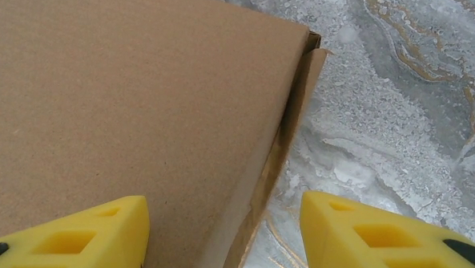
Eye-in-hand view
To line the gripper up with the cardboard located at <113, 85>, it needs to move fifty millimetres to the left.
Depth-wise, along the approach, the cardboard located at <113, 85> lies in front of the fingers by sixty-two millimetres.
